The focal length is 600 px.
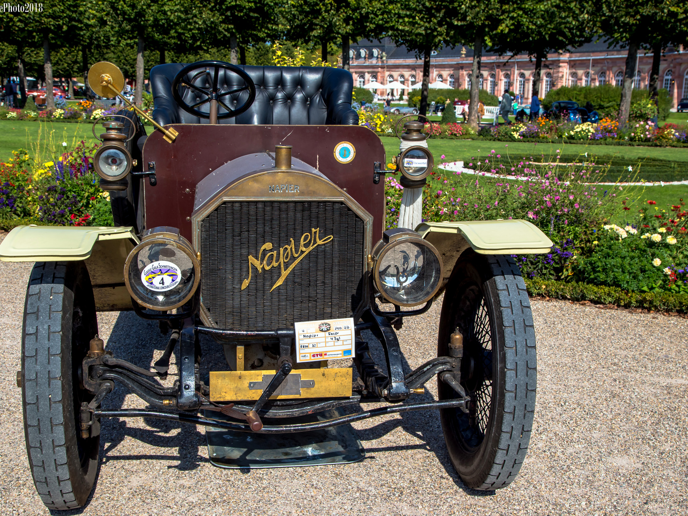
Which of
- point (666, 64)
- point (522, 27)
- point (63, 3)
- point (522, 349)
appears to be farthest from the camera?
point (666, 64)

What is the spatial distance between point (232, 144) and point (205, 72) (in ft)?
2.38

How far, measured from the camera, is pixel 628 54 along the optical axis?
70.3ft

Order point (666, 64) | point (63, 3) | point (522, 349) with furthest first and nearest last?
point (666, 64), point (63, 3), point (522, 349)

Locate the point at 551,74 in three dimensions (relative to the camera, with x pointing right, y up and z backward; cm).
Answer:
(2458, 2174, -7075)

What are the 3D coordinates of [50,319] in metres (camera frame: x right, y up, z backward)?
(-1.15, -0.24, -2.34)

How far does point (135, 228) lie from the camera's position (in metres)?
4.36

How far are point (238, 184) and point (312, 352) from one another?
78 cm

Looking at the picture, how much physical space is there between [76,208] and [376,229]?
4444 millimetres

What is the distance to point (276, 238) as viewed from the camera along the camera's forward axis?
257 cm

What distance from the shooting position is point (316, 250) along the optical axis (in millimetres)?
2635

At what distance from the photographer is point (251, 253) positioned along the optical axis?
258 centimetres

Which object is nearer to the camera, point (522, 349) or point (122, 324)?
point (522, 349)

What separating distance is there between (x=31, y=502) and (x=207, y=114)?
249 cm

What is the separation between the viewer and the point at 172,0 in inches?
982

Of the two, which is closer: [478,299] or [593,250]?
[478,299]

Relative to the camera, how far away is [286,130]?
3.40 meters

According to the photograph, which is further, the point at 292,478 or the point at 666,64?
the point at 666,64

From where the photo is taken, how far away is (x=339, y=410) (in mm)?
3529

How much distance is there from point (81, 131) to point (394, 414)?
56.5 ft

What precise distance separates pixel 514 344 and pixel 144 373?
1.58 metres

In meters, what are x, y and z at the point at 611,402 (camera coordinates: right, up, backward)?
(1.64, -0.89, -3.67)

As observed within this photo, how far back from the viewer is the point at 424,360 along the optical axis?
13.7ft
